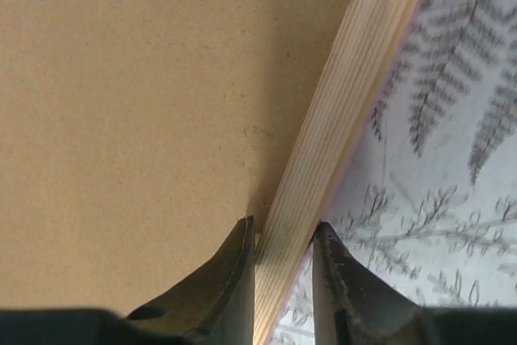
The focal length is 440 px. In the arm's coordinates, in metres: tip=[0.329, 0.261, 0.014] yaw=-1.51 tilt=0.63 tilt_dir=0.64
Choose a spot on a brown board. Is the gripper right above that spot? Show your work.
Brown board: at (87, 62)
Going straight down, the gripper lands at: (285, 231)
Offset right in the picture ≈ -0.078 m
Offset up in the picture ≈ 0.053 m
Picture right, in the arm's axes = (cos(yaw), sin(yaw)) = (cos(-1.51), sin(-1.51)) = (0.061, -0.998)
Picture up, in the arm's axes = (-sin(yaw), cos(yaw)) = (0.998, 0.061)
Move = offset right × picture right + offset up × picture up = -0.078 × (0.061, -0.998) + 0.053 × (0.998, 0.061) = (0.048, 0.081) m
Target = tip + move = (0.329, 0.261) + (0.048, 0.081) = (0.377, 0.342) m
Distance to move = √(0.048² + 0.081²) = 0.094 m
Lined up (within 0.02 m)? 0.094 ≥ 0.02, so no
